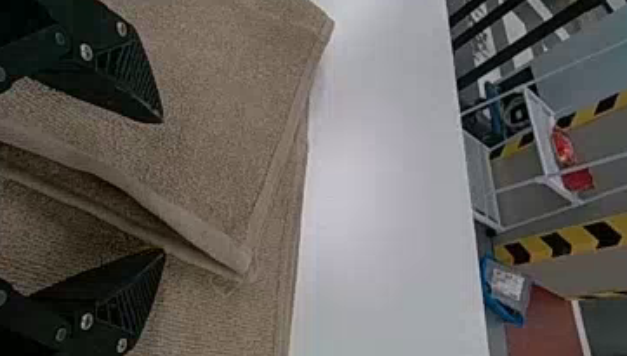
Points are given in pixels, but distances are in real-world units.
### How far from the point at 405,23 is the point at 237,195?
40.2 centimeters.

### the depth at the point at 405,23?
51.9 centimeters.

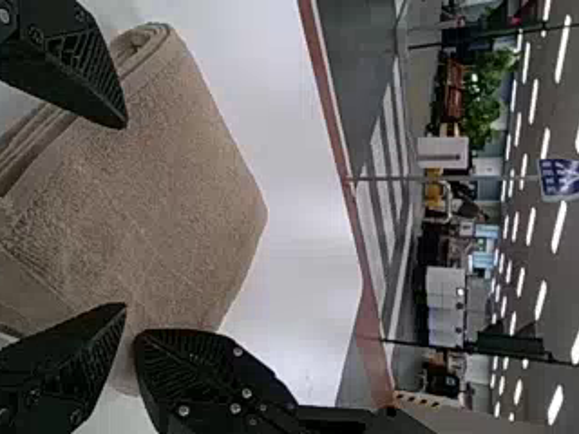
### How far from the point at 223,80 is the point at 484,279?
851.5 centimeters.

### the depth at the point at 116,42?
22.9 centimeters.

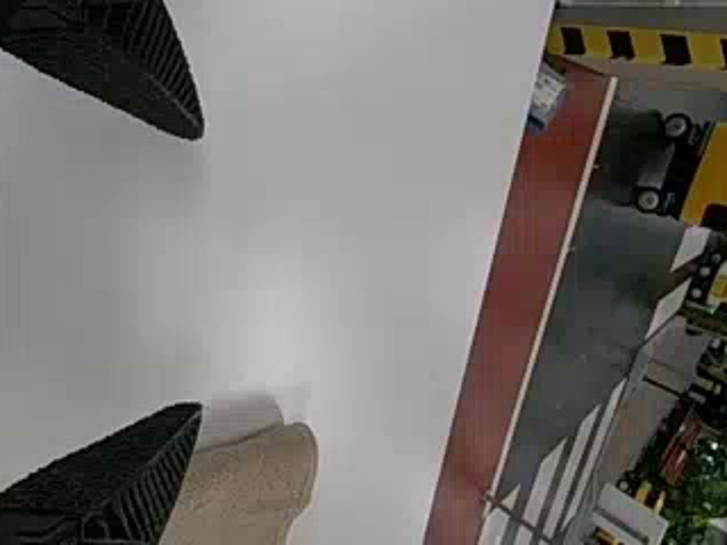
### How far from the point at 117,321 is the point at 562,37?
210.3 centimeters.

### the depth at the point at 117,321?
24.9 centimeters.

